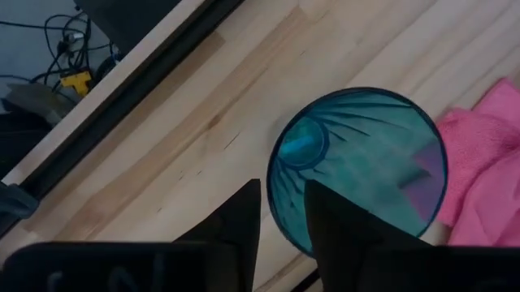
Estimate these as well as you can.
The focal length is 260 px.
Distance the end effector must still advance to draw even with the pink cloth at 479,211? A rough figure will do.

15 cm.

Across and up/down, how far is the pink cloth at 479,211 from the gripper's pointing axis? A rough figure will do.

Right 23 cm / down 11 cm.

